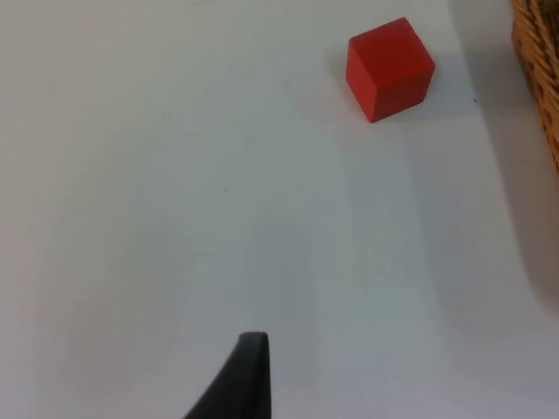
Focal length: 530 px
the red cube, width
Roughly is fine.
Approximately 0.06 m
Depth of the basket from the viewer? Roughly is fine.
Approximately 0.38 m
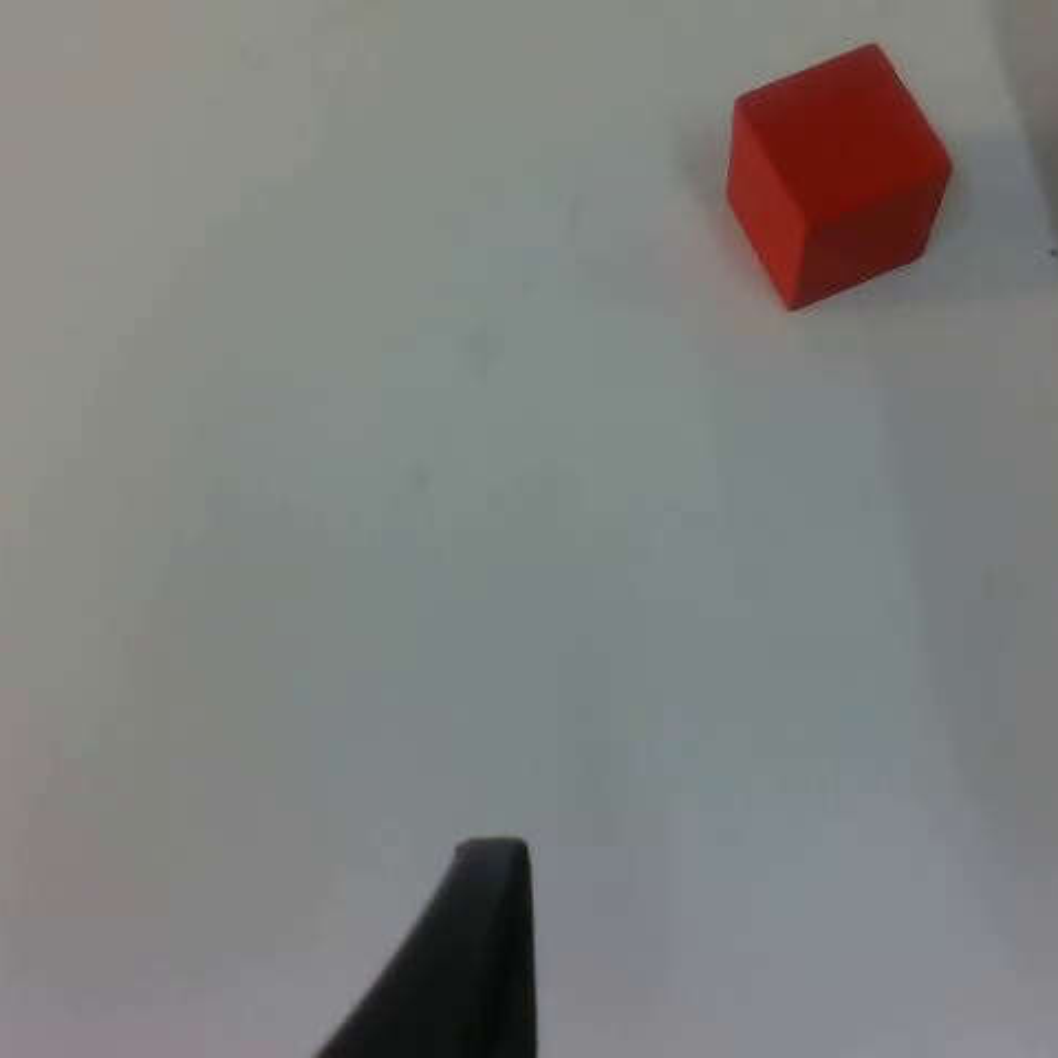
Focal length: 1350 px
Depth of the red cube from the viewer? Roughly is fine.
Approximately 0.39 m
